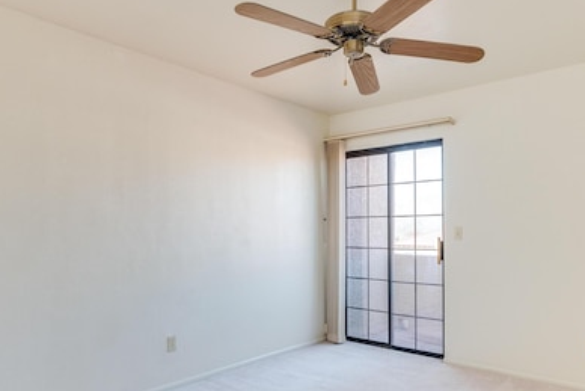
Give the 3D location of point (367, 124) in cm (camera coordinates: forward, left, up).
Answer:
(480, -79, 73)

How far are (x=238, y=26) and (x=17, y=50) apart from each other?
4.32 feet

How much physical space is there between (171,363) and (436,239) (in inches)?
102

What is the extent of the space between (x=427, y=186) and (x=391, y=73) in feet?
3.99

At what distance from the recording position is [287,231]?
178 inches

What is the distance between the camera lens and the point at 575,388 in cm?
327

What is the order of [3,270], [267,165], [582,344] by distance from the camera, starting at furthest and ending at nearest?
[267,165] > [582,344] > [3,270]

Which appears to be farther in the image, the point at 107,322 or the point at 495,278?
the point at 495,278

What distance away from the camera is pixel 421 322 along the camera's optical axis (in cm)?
433

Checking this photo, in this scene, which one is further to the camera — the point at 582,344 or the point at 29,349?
the point at 582,344

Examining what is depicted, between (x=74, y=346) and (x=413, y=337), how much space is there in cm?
303

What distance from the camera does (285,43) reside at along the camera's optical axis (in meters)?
3.16

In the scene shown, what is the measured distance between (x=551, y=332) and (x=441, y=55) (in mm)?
2503

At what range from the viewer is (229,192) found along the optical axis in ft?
13.1

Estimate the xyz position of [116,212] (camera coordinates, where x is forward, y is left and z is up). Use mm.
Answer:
(3209, 1224, -125)

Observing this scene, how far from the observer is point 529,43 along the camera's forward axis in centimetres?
311

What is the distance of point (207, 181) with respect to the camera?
3.81 m

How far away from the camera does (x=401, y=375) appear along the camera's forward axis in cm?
363

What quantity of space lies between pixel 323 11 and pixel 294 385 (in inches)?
104

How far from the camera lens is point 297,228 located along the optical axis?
15.2 ft

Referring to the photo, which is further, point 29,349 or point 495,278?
point 495,278

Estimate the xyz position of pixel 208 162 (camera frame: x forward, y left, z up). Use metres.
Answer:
(3.83, 0.69, 0.27)

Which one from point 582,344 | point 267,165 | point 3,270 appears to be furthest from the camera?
point 267,165
